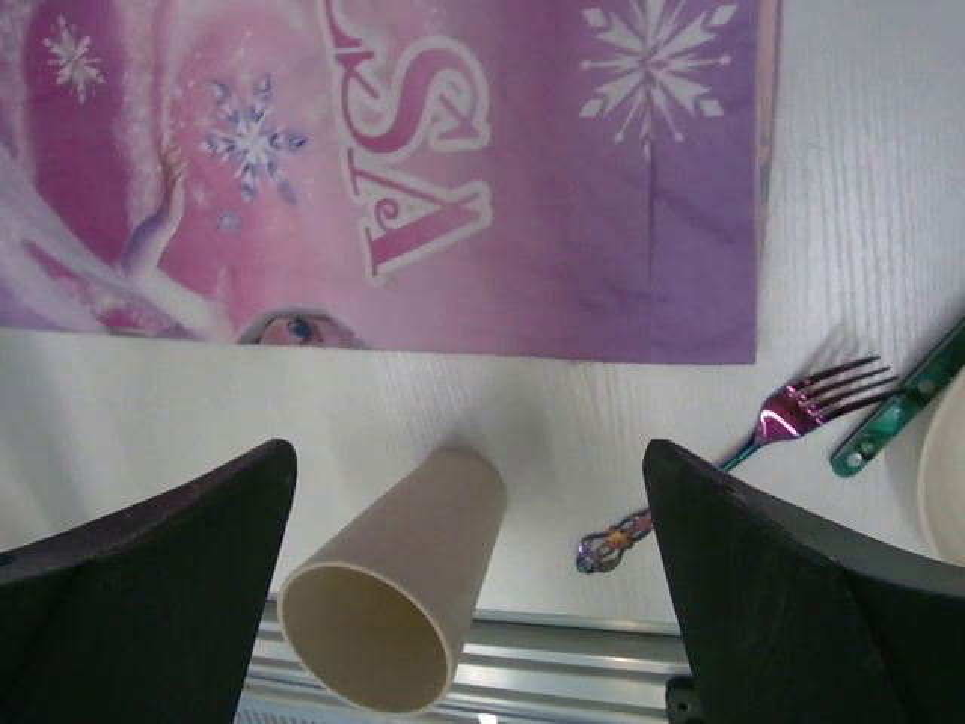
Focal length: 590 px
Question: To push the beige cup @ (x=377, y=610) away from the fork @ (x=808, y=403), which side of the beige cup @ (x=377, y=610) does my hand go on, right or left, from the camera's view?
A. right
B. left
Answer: A

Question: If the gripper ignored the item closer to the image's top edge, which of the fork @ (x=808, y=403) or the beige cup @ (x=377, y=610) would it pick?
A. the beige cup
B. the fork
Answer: A

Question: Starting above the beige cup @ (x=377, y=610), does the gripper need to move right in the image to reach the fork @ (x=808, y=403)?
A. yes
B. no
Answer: A

